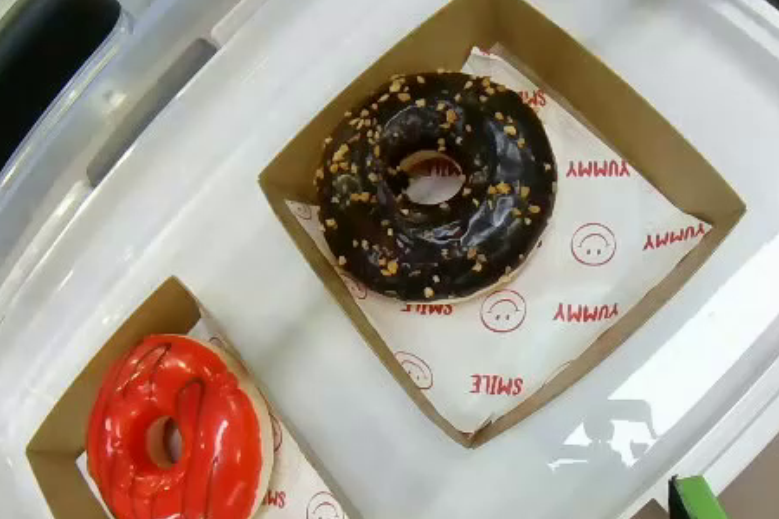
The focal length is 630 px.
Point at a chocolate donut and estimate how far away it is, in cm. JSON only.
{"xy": [412, 251], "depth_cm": 22.1}
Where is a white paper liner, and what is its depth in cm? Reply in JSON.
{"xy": [482, 352], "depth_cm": 23.3}
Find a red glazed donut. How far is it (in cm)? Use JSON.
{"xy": [186, 504], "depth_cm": 23.0}
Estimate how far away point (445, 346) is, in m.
0.234
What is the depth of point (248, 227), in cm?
27.4
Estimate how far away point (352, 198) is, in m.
0.228
